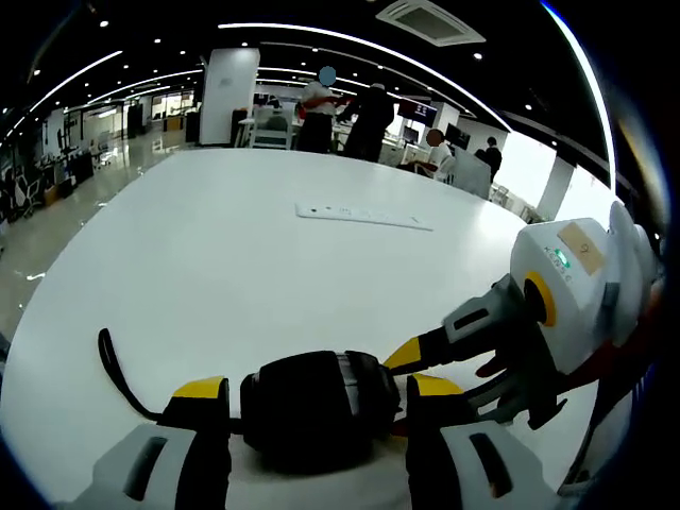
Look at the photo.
The range from the camera to the tape measure near (310,418) is 0.073 meters.
The distance between the lens and the spot at pixel (221,124) is 3.810 meters.
The distance between the lens and the spot at pixel (342,235) is 0.349 meters.
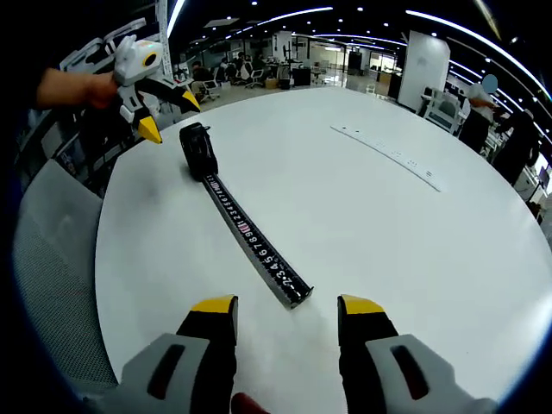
The range from the camera to the spot at pixel (263,278) is 0.177 meters.
The distance between the lens and the case near (197,147) is 0.252 meters.
The distance between the lens and the spot at pixel (147,285) is 0.165 meters.
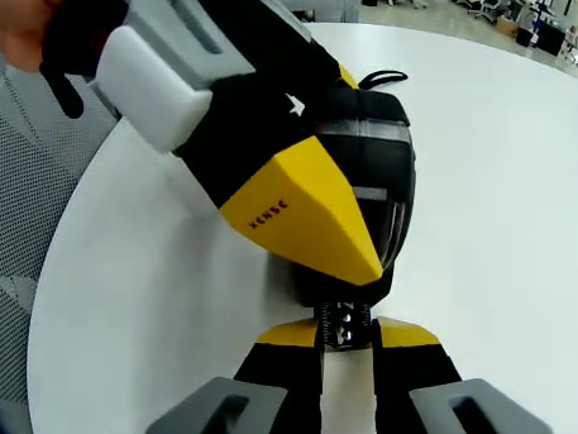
The range from the camera to the spot at pixel (541,68) is 0.283 meters.
The distance between the lens and the metal end hook near (344,324) is 0.110 meters.
The distance between the lens and the spot at pixel (287,334) is 0.093 meters.
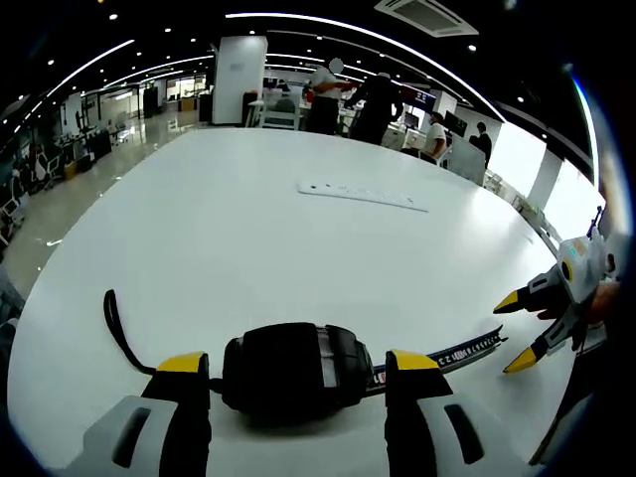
The range from the camera to the black tape measure case near (295,368) is 0.074 meters.
The distance between the lens and the spot at pixel (161,96) is 3.593 meters.
The distance between the lens and the spot at pixel (364,250) is 0.277 meters.
